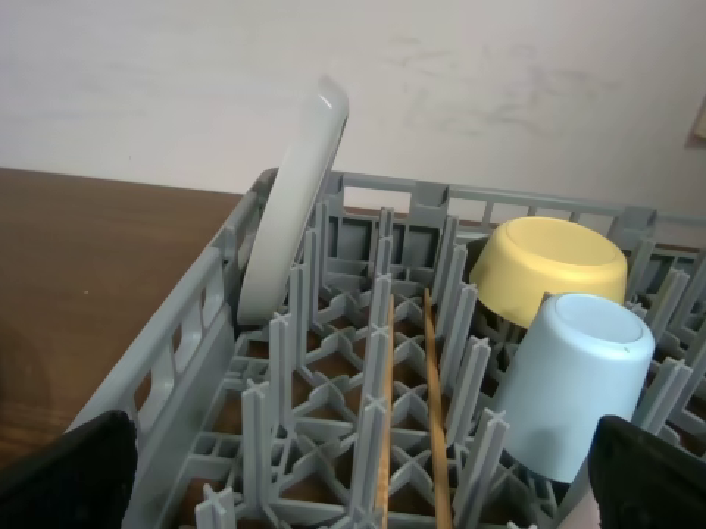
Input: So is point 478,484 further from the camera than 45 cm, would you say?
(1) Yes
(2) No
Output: (2)
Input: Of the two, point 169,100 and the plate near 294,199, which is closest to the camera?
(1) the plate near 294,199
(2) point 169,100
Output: (1)
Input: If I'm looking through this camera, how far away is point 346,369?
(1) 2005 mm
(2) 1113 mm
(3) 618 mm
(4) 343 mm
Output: (4)
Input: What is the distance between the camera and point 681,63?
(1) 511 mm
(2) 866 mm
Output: (1)
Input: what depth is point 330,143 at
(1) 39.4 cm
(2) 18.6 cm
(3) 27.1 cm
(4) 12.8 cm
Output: (3)
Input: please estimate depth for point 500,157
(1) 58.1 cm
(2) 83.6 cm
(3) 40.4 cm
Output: (1)
